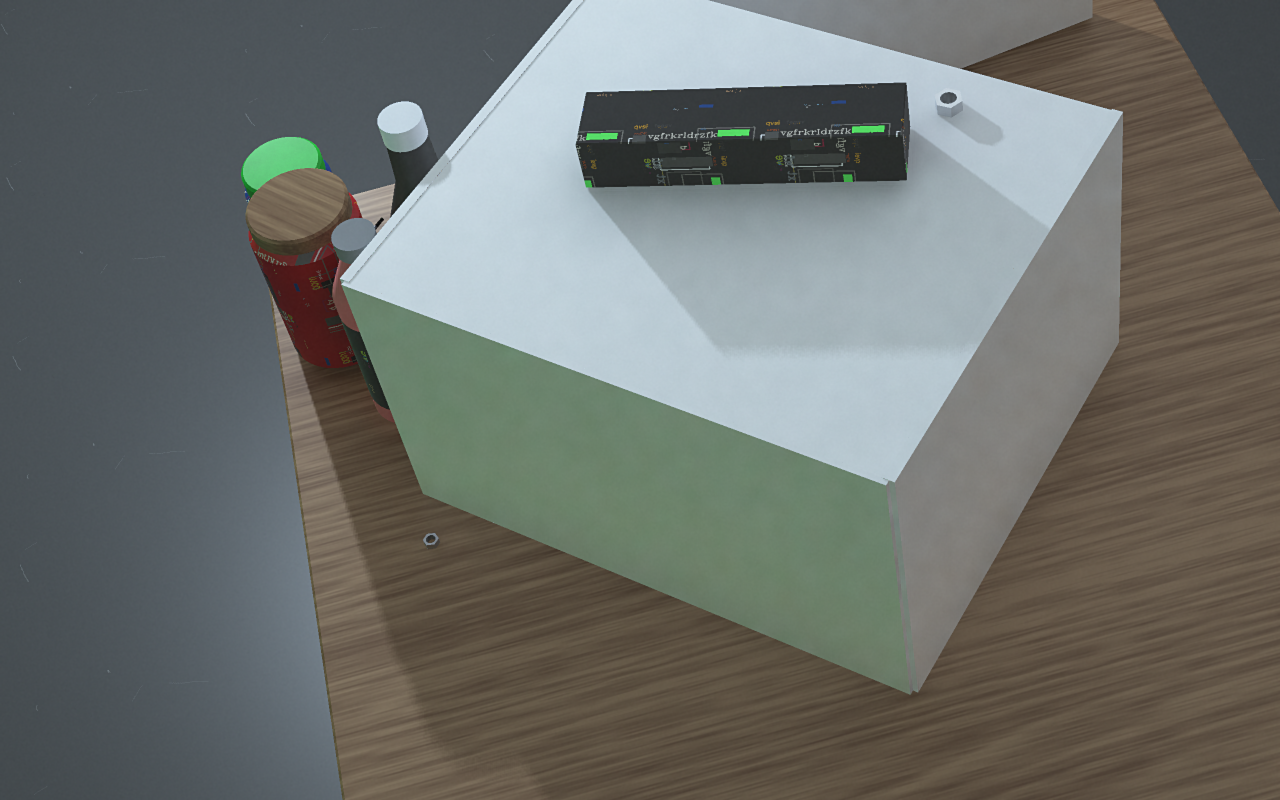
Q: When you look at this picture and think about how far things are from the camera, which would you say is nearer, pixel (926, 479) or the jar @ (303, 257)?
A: Pixel (926, 479)
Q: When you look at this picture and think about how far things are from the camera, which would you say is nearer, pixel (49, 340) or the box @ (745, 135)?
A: The box @ (745, 135)
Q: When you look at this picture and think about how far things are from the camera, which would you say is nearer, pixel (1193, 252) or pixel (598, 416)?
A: Pixel (598, 416)
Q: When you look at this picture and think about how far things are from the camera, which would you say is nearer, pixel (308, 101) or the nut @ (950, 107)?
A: The nut @ (950, 107)
